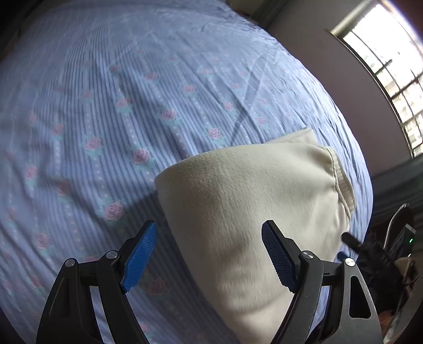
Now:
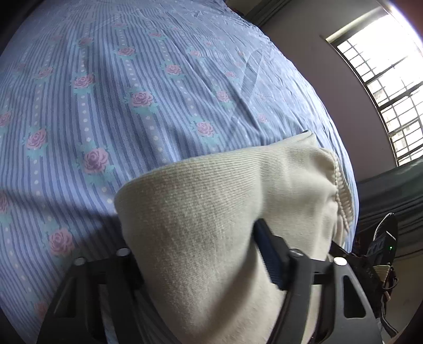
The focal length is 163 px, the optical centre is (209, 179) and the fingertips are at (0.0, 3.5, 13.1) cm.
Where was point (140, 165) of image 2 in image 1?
[171, 158]
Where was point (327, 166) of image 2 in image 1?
[324, 160]
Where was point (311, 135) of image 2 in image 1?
[309, 131]
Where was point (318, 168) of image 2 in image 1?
[316, 162]
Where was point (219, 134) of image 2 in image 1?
[225, 136]
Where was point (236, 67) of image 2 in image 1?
[240, 78]
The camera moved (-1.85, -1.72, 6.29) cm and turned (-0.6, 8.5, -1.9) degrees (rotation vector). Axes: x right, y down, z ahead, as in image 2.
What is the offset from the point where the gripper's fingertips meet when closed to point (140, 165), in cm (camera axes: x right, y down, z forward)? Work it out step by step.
In image 1: (171, 158)
Lens distortion: too large to triangulate
Depth by eye: about 11.2 cm
Right of the camera: about -5.1 cm
Down from the camera: about -1.0 cm
Offset = (right, down, depth) - fingertips = (-5.1, -1.0, 11.2) - (0.0, 3.5, 13.1) = (-5.1, -4.5, -1.9) cm
Between the fingers? no
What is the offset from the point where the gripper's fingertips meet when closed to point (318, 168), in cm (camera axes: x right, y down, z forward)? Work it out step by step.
In image 1: (316, 162)
Lens distortion: too large to triangulate
Depth by eye: about 17.0 cm
Right of the camera: about 13.7 cm
Down from the camera: about -1.4 cm
Offset = (right, down, depth) - fingertips = (13.7, -1.4, 17.0) - (0.0, 3.5, 13.1) = (13.7, -4.9, 3.9) cm
Between the fingers? no
